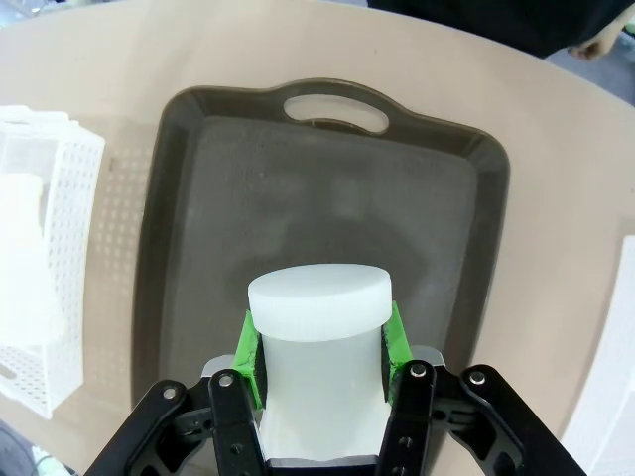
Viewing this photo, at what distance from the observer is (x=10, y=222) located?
0.321 m

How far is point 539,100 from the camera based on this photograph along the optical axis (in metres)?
0.273

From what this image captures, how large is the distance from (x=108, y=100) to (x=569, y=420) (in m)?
0.591

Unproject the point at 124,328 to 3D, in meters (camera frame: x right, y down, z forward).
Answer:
(-0.193, 0.081, 0.316)

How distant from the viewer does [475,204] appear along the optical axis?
27.8cm

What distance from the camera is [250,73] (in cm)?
29.2

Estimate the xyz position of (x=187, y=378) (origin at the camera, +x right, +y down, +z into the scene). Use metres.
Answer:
(-0.124, 0.123, 0.309)

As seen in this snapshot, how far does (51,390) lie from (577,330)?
51.5cm

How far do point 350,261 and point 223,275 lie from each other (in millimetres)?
108

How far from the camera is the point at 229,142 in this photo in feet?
0.958

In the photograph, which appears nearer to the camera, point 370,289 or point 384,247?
point 370,289

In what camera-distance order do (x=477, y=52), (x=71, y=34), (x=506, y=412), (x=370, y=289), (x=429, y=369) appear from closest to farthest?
1. (x=506, y=412)
2. (x=429, y=369)
3. (x=370, y=289)
4. (x=477, y=52)
5. (x=71, y=34)

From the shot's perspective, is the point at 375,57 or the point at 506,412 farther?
the point at 375,57

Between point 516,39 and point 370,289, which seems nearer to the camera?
point 370,289

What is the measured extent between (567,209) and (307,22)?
296 millimetres

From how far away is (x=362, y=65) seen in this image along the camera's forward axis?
0.934 feet

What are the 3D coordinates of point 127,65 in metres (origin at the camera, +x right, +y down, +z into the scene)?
(-0.196, -0.187, 0.300)

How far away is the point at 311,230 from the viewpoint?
11.49 inches

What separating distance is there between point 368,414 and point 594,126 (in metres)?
0.347

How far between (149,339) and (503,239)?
0.326 metres

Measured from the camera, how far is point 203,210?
0.975ft

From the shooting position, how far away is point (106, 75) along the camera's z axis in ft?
0.992

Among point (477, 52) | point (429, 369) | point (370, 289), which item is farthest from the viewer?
point (477, 52)
